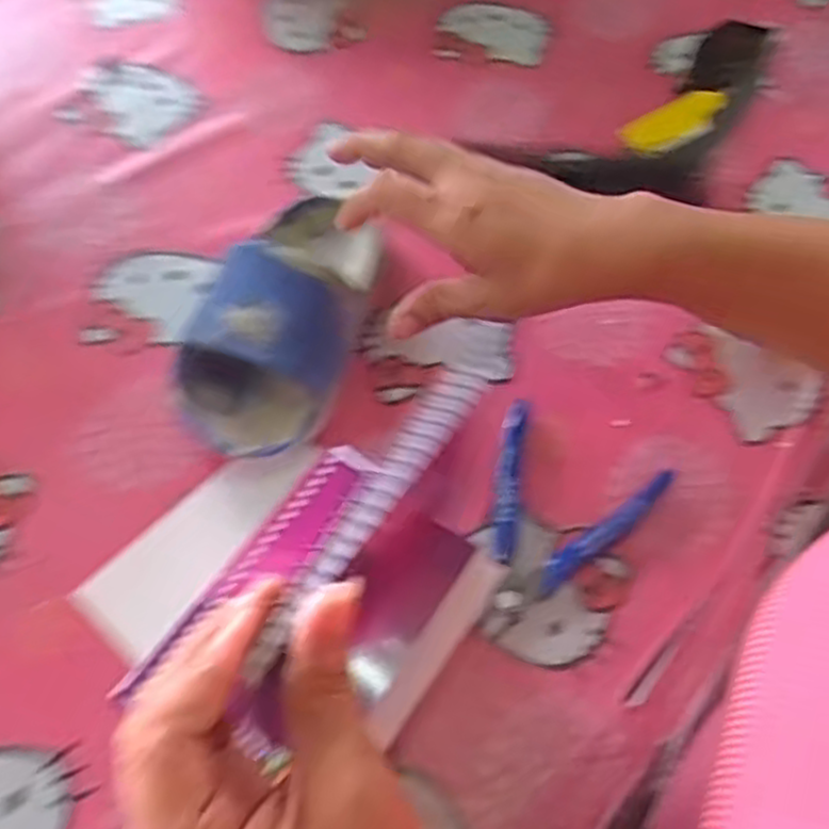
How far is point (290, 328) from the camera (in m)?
0.41
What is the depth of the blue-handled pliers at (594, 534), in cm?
40.8
